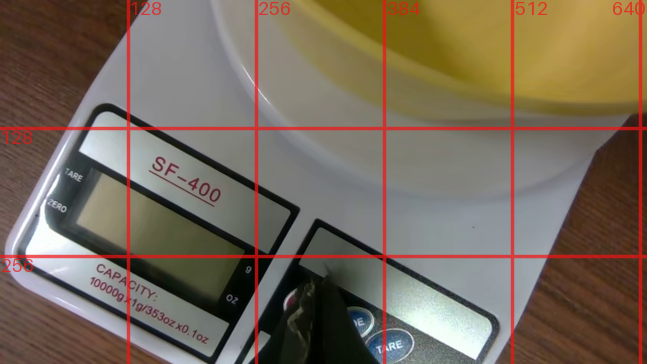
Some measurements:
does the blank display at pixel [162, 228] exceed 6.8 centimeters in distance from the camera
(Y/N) Y
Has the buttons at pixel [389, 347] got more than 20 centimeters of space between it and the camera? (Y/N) N
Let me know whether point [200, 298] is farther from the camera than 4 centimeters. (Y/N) Y
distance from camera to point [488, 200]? ~10.4 centimeters
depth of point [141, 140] ~9.8 centimeters
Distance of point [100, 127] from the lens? ~9.8 centimeters
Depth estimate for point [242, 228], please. ~10.0 centimeters
